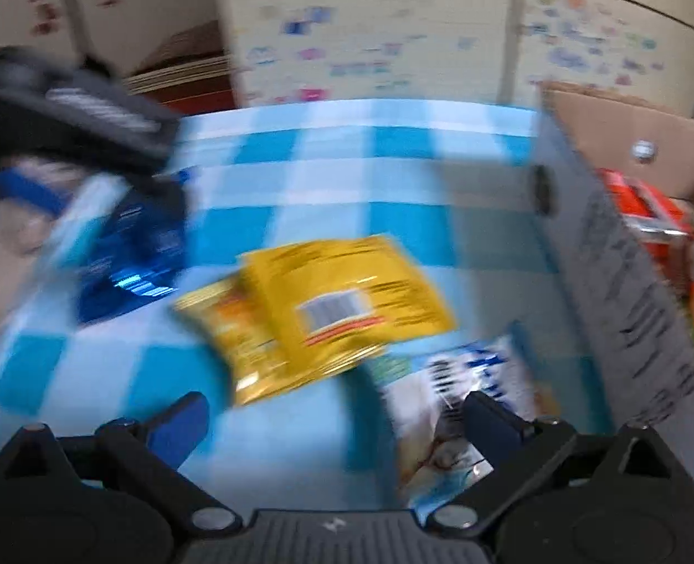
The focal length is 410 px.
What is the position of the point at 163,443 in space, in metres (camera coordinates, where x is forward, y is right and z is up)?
(0.091, -0.047, -0.041)

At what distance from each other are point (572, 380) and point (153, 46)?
95.7cm

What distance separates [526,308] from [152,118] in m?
0.188

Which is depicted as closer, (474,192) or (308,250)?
(308,250)

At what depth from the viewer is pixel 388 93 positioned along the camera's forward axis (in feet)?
1.210

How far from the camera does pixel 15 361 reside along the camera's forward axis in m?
0.191

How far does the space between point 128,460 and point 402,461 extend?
0.304ft

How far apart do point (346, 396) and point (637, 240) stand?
0.454ft

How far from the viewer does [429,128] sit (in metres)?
0.330

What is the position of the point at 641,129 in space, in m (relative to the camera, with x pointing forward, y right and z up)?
(0.219, 0.206, 0.109)

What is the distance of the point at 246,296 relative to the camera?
0.194 meters

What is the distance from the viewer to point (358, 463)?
151 millimetres

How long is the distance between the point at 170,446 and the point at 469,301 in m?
0.157

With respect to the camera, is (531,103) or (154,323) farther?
(531,103)

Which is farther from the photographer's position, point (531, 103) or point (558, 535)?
point (531, 103)

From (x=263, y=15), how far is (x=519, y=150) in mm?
252

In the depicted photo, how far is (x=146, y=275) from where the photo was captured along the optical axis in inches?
7.76

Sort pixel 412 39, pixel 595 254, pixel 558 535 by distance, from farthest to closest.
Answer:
1. pixel 412 39
2. pixel 595 254
3. pixel 558 535

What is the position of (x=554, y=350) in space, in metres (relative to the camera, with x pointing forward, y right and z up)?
(0.180, 0.101, -0.032)

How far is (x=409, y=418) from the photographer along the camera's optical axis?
13.8cm

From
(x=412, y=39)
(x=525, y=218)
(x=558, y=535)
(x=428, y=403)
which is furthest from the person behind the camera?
(x=412, y=39)

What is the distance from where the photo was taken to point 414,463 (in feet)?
0.428

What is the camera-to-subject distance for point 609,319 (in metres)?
0.157
